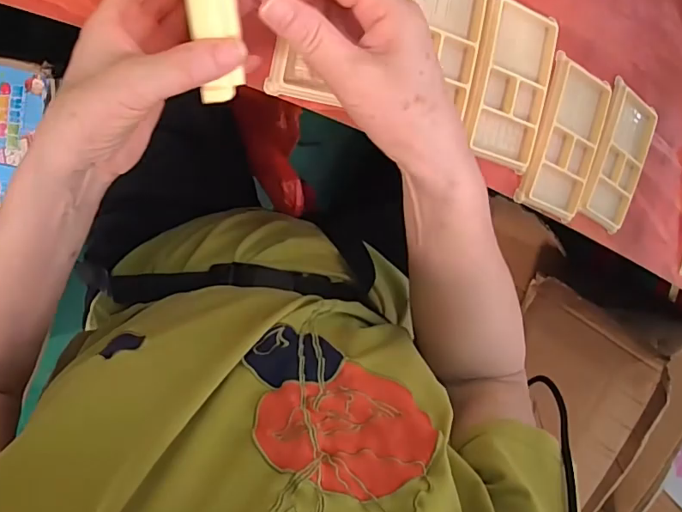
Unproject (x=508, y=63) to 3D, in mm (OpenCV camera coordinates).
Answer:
(148, -150, 405)

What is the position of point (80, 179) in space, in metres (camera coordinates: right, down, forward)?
(-0.142, -0.041, 0.263)

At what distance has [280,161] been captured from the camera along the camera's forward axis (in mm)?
513

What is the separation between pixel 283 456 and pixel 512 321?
0.676ft

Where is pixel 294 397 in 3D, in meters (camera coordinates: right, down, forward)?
(-0.022, 0.075, 0.273)

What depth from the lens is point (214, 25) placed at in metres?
0.24

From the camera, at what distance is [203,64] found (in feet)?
0.78

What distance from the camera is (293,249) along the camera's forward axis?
42.4 cm

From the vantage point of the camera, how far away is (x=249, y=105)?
0.54 meters

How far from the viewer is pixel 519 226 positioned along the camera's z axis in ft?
3.58

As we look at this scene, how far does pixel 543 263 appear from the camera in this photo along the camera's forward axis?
114.9 cm

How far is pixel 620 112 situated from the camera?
0.46 meters

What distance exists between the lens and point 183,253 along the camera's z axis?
431mm
